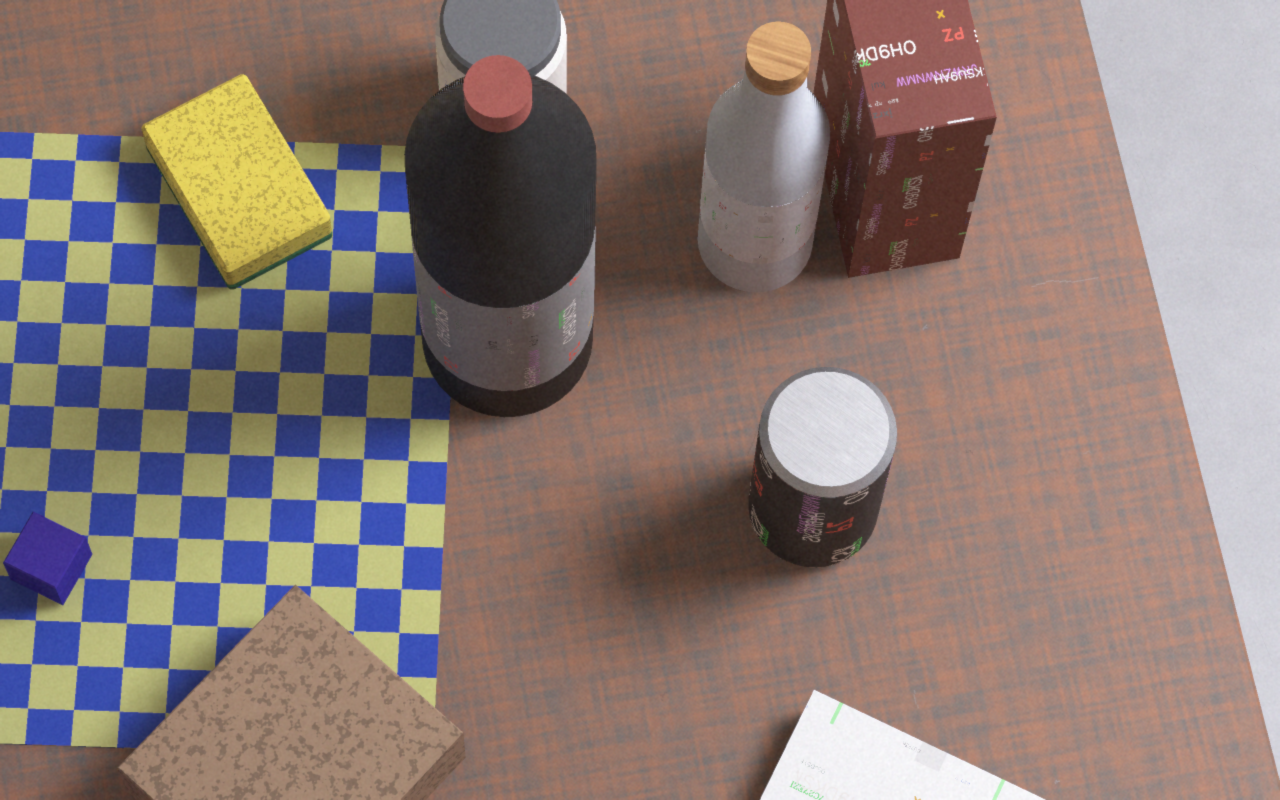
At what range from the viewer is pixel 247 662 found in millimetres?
1845

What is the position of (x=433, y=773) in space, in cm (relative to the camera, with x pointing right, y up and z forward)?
(-10.0, -18.1, 184.5)

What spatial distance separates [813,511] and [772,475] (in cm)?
2.9

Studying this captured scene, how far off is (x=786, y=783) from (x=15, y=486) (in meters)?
0.419

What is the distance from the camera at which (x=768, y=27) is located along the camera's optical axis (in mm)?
1767

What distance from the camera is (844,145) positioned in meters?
1.904

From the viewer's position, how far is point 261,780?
71.87 inches

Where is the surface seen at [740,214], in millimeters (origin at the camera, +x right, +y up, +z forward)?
(50, 92, 1878)

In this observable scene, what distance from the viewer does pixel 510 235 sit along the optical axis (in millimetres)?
1720

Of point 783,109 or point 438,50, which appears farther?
point 438,50

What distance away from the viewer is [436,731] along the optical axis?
1835 millimetres

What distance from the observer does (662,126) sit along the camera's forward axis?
2.001 meters

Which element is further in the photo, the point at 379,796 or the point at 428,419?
the point at 428,419

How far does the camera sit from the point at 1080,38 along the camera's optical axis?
202.2cm

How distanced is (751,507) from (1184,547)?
222 millimetres

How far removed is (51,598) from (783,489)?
0.376 m
